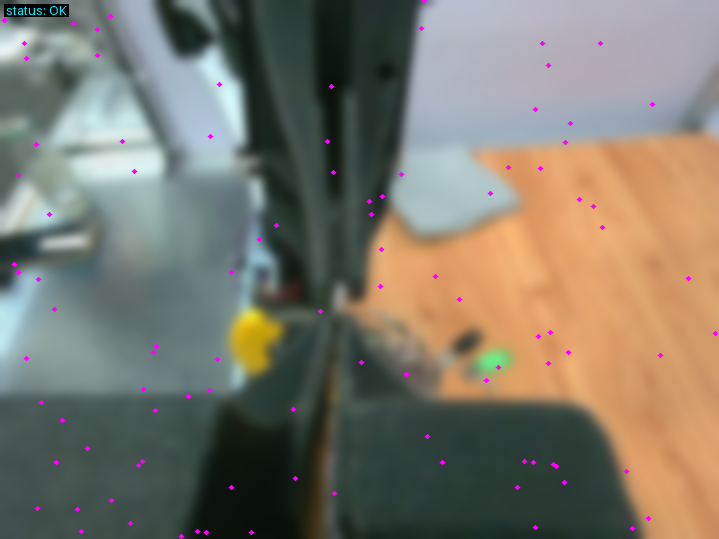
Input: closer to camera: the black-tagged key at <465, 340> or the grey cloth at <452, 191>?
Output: the black-tagged key
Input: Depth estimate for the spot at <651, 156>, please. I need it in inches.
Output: 31 inches
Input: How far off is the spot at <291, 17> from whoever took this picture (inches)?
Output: 6 inches
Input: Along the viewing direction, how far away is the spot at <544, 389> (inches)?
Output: 21 inches
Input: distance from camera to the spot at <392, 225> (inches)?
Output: 28 inches
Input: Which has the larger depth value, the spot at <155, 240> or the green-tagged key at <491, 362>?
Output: the spot at <155, 240>
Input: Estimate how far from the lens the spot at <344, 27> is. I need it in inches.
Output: 6 inches
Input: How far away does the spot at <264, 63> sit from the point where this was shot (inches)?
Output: 7 inches
